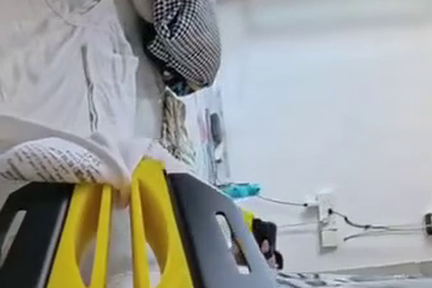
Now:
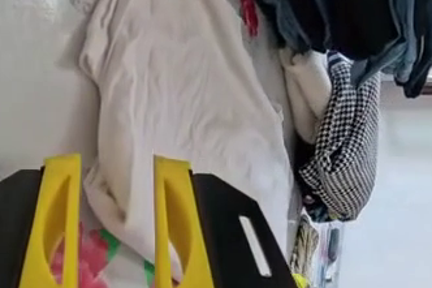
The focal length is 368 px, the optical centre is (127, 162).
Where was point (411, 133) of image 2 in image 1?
[268, 14]
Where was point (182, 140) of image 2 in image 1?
[8, 3]
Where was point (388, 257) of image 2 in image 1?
[268, 128]
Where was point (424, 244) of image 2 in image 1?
[299, 110]
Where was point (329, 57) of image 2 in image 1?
out of view
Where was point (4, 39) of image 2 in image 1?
out of view
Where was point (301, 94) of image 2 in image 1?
out of view
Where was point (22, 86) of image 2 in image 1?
out of view
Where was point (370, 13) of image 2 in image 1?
out of view
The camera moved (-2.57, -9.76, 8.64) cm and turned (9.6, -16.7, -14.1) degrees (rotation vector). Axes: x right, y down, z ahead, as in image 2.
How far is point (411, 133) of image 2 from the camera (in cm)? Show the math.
Match in image 1: (268, 14)
Lens distortion: too large to triangulate
Depth ≈ 166.5 cm
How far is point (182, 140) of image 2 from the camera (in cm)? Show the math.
Match in image 1: (8, 3)
Lens distortion: too large to triangulate
Depth ≈ 31.1 cm
